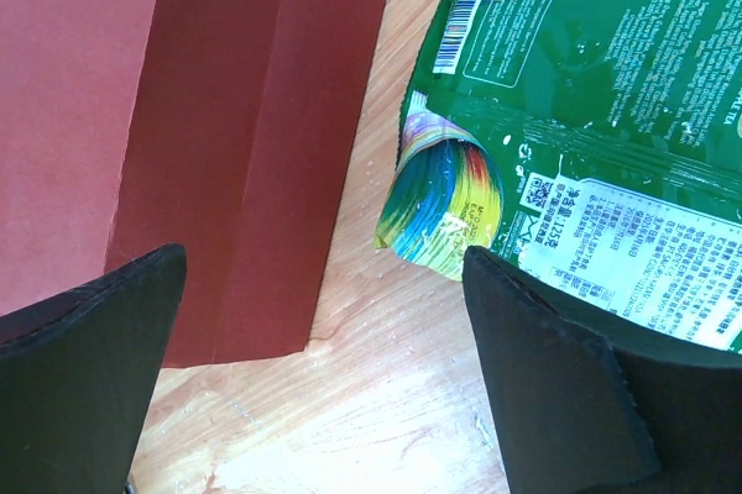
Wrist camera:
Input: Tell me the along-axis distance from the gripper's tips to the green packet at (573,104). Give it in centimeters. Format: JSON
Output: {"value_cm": 4.3}
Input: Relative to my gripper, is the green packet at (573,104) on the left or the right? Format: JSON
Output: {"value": "right"}
